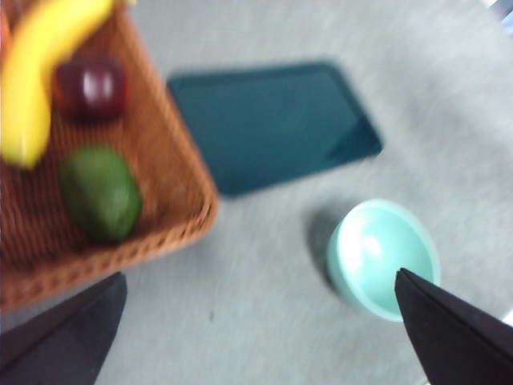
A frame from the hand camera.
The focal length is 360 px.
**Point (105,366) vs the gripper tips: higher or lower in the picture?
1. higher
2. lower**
2

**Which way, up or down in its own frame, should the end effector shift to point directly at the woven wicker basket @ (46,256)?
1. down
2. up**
1

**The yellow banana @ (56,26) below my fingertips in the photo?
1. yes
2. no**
2

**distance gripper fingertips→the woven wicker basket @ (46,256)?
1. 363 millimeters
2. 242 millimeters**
2

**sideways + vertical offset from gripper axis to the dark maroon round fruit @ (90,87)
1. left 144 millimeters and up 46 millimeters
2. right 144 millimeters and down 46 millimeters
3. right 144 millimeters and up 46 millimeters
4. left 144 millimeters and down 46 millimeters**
1

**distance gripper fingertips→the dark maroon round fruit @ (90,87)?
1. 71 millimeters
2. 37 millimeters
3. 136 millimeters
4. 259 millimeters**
4

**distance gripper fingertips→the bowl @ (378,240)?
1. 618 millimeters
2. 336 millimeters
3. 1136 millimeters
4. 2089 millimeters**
2

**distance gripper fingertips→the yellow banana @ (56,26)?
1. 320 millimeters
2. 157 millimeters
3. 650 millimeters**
1

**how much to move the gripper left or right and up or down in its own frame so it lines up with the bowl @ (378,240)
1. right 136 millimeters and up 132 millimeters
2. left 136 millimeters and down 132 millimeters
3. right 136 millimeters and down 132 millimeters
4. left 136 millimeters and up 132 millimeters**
3

